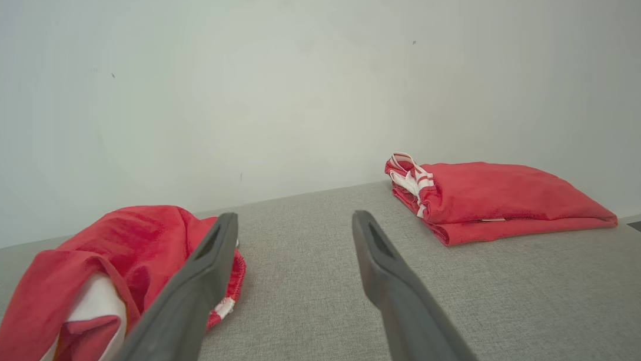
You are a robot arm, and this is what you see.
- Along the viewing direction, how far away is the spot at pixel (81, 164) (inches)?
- About 23.3in.
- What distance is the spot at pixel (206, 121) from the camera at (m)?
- About 0.586m.
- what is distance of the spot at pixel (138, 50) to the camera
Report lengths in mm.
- About 539mm.
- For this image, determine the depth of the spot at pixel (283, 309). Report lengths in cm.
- About 23.7cm.
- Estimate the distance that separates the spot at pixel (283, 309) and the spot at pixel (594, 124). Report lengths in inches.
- About 30.3in.
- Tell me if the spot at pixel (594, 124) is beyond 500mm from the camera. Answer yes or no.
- Yes.
